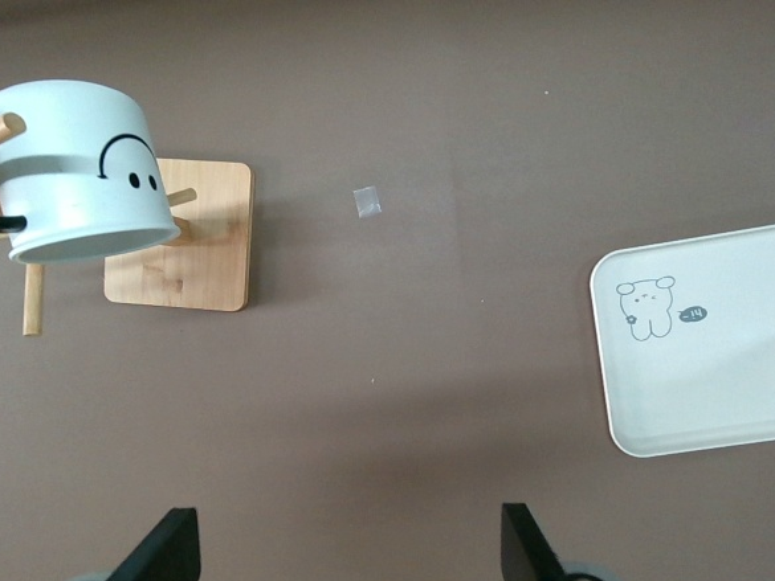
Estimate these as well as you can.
Straight-line range from the fingertips to the cup: 23.4 centimeters.
